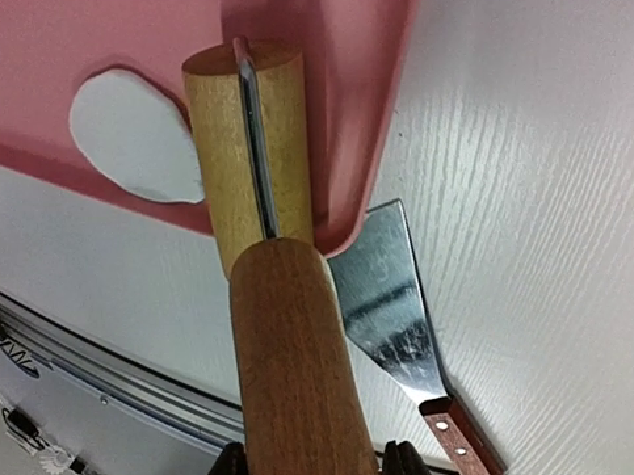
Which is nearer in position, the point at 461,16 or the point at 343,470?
the point at 343,470

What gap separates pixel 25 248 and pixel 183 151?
24.0 cm

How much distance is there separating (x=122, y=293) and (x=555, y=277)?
281 mm

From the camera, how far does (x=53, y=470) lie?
728 millimetres

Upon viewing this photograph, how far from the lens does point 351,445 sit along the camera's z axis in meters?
0.083

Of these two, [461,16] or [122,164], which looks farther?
[122,164]

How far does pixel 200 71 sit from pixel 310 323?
0.282 feet

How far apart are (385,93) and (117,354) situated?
1.128 ft

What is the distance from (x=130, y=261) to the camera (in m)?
0.282

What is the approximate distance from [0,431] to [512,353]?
5.511ft

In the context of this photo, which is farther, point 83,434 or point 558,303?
point 83,434

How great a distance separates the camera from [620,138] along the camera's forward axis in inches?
5.36

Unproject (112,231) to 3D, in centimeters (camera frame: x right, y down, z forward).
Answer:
(-13.2, -0.4, 27.2)

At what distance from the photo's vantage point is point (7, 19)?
0.657ft

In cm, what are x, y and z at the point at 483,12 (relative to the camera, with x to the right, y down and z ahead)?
(5.5, -7.5, 13.1)

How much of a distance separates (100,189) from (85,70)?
7.1 cm

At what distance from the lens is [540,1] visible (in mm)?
122

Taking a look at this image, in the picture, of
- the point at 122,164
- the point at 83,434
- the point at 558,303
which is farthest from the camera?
the point at 83,434

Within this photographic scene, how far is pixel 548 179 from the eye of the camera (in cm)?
15.6

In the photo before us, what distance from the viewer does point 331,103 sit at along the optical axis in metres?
0.169

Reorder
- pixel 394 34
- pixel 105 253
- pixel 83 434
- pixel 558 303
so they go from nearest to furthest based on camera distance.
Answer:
pixel 394 34 < pixel 558 303 < pixel 105 253 < pixel 83 434

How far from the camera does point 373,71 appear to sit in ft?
0.512

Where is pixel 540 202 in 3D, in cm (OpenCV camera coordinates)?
(8.8, -1.4, 16.3)
